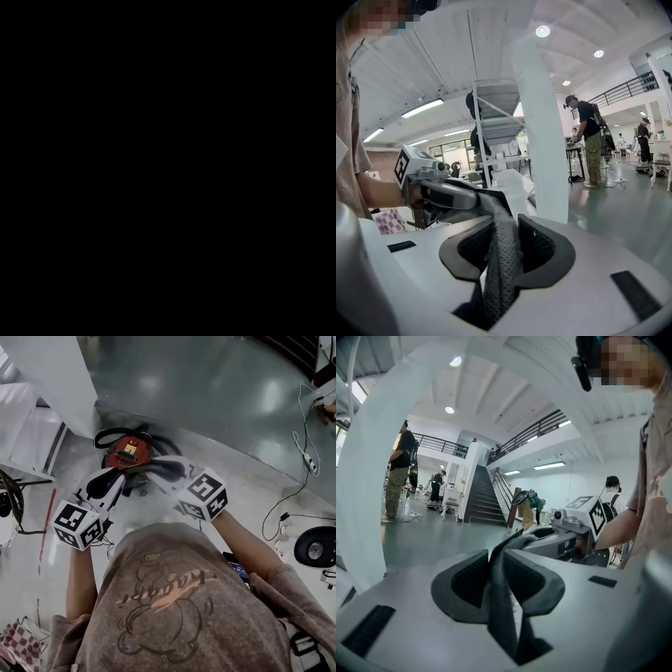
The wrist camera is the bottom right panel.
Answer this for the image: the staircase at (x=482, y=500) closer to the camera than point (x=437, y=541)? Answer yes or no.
No.
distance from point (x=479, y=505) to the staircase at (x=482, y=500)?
35 centimeters.
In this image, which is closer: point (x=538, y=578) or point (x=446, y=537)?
Point (x=538, y=578).
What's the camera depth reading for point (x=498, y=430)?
569 centimeters.
